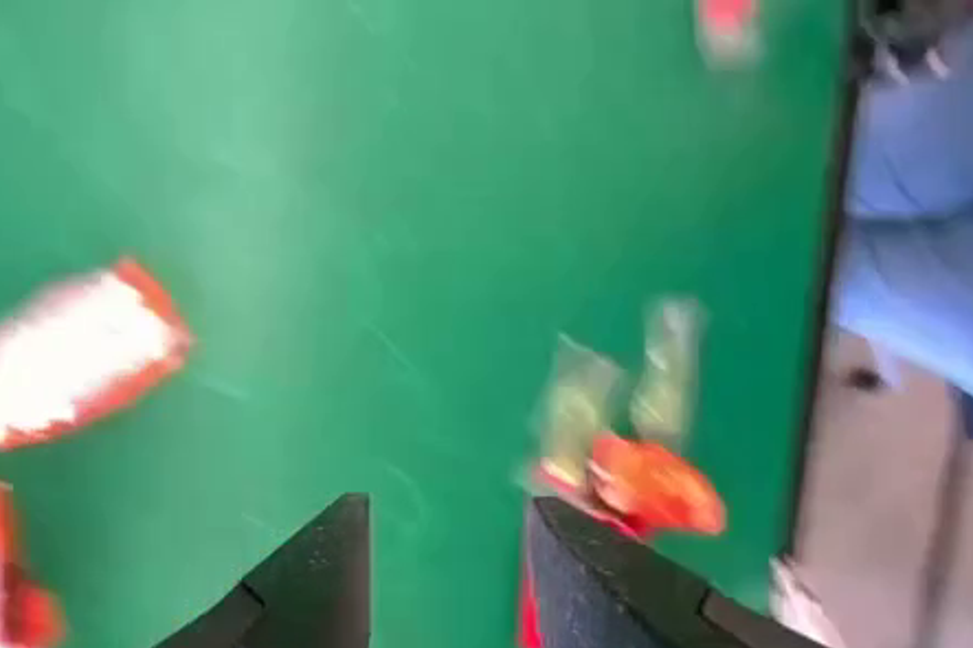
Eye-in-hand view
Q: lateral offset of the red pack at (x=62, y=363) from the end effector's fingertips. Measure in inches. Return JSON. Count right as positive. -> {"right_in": -4.7}
